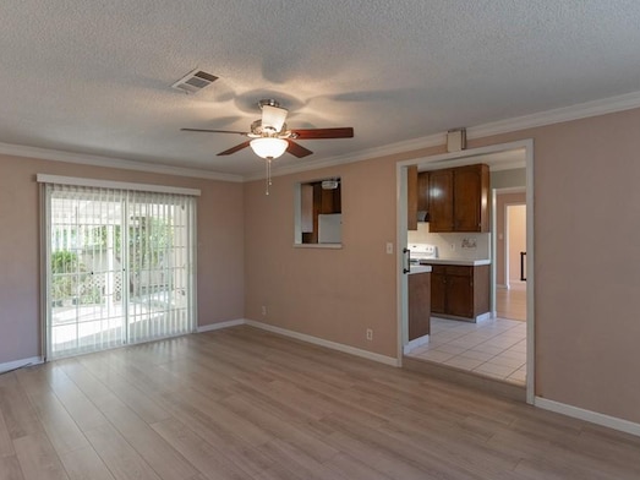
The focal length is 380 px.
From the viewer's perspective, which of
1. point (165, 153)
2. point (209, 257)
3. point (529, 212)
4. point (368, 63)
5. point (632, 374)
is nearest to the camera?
point (368, 63)

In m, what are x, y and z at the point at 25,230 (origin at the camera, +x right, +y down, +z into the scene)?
(-3.26, -0.10, 4.08)

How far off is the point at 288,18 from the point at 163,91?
1236 millimetres

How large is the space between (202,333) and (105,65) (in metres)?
4.10

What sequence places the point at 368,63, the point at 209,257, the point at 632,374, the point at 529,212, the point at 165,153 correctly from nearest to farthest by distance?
the point at 368,63
the point at 632,374
the point at 529,212
the point at 165,153
the point at 209,257

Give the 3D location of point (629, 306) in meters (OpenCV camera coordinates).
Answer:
(2.25, 0.49, 2.80)

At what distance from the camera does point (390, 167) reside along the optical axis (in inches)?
167

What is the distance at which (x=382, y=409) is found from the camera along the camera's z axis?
3.11 m

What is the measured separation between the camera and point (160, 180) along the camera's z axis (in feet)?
17.0

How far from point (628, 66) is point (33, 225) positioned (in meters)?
5.46

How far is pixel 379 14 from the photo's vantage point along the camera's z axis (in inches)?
68.6

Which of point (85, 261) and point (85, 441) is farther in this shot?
point (85, 261)

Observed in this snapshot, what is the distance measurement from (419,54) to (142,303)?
14.9 feet

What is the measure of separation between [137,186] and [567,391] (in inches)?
201

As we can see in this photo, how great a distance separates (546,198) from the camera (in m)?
3.18

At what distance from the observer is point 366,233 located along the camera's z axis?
14.7 feet

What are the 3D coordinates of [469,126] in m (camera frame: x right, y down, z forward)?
(1.38, -1.05, 3.54)

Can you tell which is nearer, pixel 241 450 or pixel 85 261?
pixel 241 450

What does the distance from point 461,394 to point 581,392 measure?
90 cm

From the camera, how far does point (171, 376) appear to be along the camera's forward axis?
379 centimetres

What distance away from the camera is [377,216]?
4.36 m

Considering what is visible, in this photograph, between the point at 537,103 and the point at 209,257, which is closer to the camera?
the point at 537,103

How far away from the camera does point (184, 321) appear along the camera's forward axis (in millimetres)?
5473
